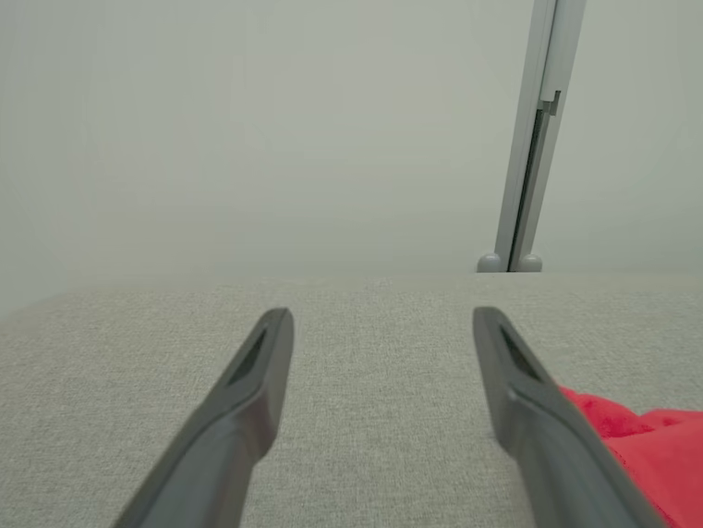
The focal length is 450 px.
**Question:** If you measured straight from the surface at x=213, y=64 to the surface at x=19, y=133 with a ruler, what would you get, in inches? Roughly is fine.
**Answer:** Estimated: 12 inches.

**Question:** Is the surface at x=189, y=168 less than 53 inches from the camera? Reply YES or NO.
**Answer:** YES

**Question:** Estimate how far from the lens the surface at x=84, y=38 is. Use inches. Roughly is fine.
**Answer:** Close to 26 inches.

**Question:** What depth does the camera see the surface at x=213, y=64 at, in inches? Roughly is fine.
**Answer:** 26 inches from the camera.

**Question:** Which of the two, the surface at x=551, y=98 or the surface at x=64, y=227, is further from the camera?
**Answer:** The surface at x=64, y=227, I'd say.

